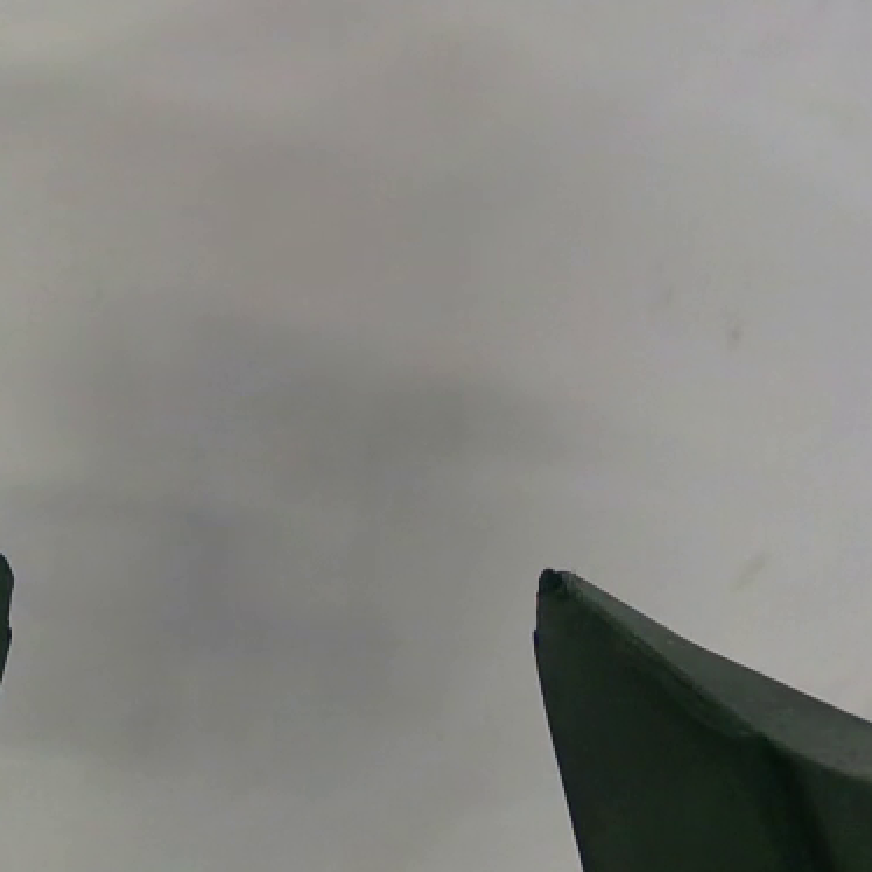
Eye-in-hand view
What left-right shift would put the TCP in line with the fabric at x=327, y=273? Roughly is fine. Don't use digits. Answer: right one centimetre
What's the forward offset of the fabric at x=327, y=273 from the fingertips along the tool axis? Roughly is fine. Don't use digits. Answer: twelve centimetres
